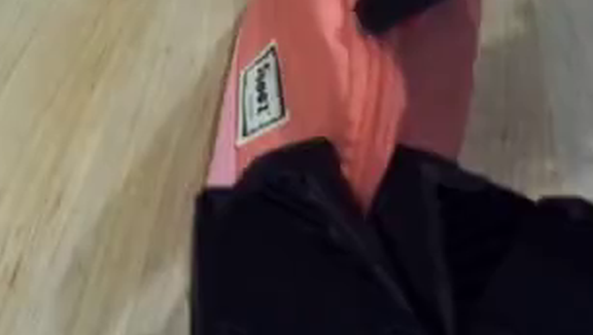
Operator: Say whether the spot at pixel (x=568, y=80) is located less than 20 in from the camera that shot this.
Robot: Yes
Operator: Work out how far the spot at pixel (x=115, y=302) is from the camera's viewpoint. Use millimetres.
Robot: Its depth is about 228 mm.
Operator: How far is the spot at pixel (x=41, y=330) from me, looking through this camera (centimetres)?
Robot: The depth is 21.6 cm.
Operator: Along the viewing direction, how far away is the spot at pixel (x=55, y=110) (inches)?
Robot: 10.5 in or so.
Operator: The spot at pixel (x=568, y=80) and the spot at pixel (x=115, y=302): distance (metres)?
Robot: That's roughly 0.238 m.
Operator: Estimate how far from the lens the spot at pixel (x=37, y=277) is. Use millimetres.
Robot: Maybe 225 mm.
